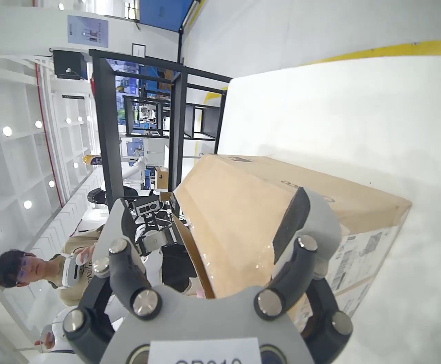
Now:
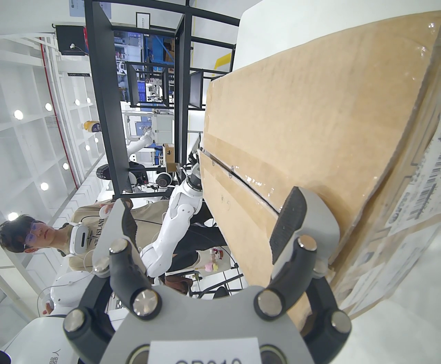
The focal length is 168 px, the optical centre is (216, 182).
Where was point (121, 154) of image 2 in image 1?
[117, 185]
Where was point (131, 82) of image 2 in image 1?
[127, 112]
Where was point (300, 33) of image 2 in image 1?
[276, 113]
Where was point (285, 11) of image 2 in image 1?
[264, 90]
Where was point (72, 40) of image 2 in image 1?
[68, 63]
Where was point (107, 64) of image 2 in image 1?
[109, 106]
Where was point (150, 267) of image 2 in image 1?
hidden
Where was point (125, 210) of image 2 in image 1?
on the gripper
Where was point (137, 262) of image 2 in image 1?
on the gripper
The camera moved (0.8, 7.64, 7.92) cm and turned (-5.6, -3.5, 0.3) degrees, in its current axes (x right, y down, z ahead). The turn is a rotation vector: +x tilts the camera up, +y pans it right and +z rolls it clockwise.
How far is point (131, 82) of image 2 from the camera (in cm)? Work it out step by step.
Same point in image 1: (127, 112)
Lens distortion: too large to triangulate
Depth by eye ≈ 134.6 cm
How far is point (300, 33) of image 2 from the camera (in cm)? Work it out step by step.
Same point in image 1: (276, 113)
Lens distortion: too large to triangulate
Depth by eye ≈ 28.4 cm
